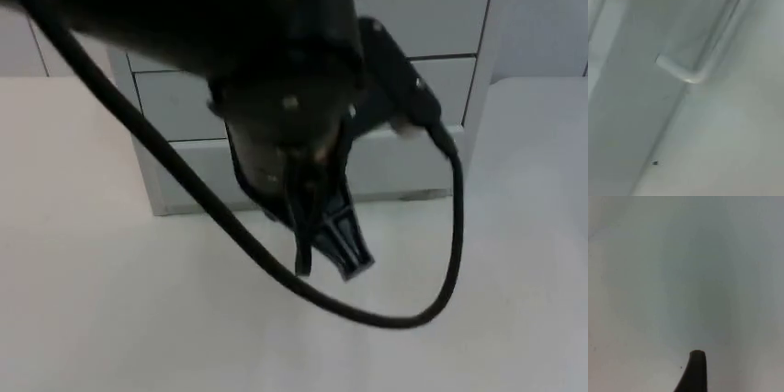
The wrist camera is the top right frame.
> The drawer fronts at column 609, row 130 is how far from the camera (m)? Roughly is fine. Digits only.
0.25
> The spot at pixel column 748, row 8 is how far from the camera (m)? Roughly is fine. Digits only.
0.28
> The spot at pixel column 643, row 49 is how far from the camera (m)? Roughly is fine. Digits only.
0.23
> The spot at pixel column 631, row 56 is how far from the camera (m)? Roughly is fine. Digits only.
0.23
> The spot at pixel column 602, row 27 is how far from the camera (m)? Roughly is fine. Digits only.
0.20
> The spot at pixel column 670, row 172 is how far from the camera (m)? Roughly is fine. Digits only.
0.31
